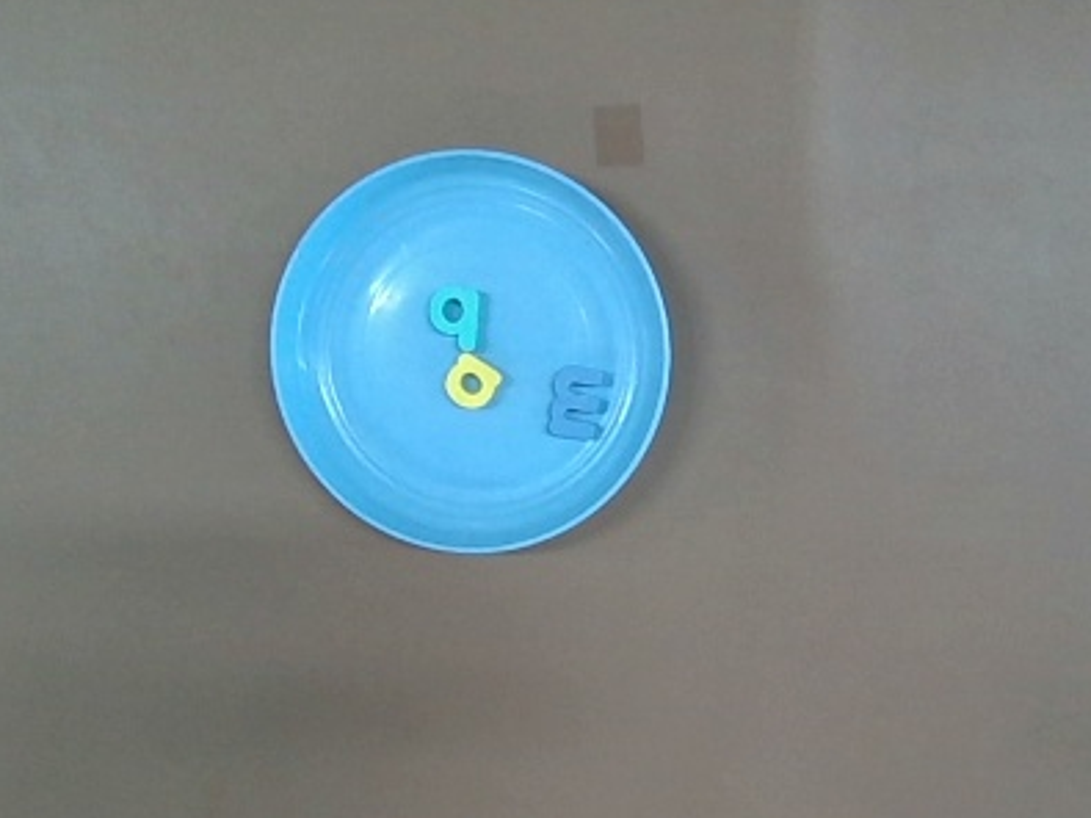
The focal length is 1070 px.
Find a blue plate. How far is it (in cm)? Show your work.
Position in the image: (470, 327)
Edges: (470, 150), (470, 551)
Size in the image = 551 - 150 = 401 px
Actual size ≈ 19.9 cm
Distance from the camera = focal length * actual size / size in the image = 1070 * 19.9 / 401 = 53.1 cm
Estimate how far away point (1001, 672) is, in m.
0.580
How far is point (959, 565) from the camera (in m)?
0.571
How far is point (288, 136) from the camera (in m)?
0.538
